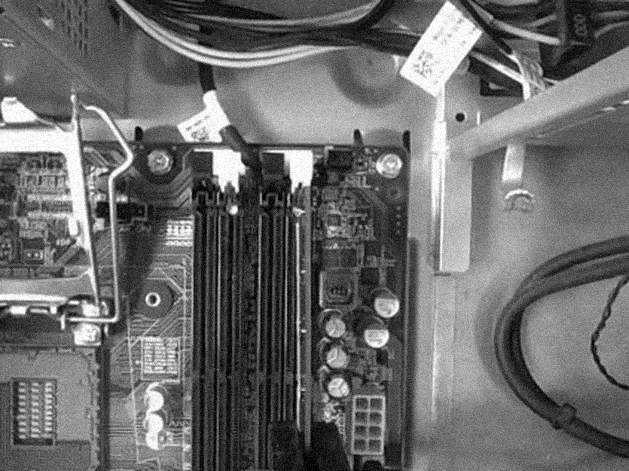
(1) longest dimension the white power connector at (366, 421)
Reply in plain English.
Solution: Best guess, 20 millimeters.
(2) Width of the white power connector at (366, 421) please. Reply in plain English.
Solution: Best guess: 12 millimeters.
